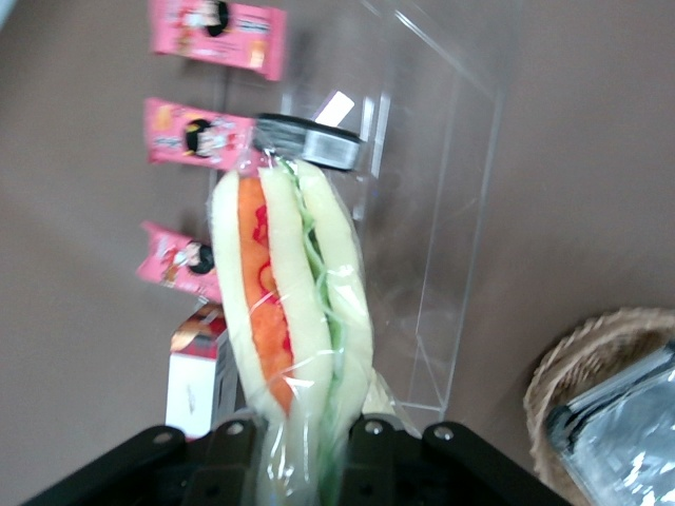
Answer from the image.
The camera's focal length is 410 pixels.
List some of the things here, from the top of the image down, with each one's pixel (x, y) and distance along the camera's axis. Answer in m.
- pink snack packet: [237, 35]; 0.338 m
- clear plastic box: [425, 80]; 0.390 m
- pink snack packet: [177, 133]; 0.355 m
- pink snack packet: [175, 260]; 0.375 m
- clear plastic packet: [288, 260]; 0.129 m
- woven basket: [599, 349]; 0.399 m
- red and white box: [203, 370]; 0.342 m
- clear plastic packet: [616, 439]; 0.385 m

